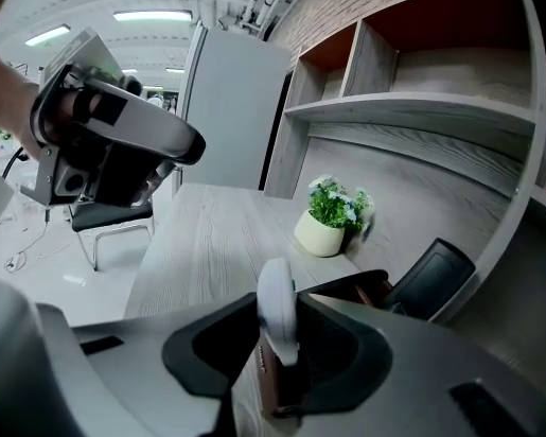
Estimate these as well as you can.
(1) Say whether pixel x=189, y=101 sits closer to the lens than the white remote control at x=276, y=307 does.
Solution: no
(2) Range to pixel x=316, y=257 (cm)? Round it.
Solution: ~37 centimeters
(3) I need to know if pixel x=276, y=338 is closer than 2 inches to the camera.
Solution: no
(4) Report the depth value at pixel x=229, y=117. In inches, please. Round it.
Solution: ~31 inches
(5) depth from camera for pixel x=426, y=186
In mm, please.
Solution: ~219 millimeters
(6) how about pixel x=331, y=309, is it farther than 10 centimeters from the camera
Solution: no
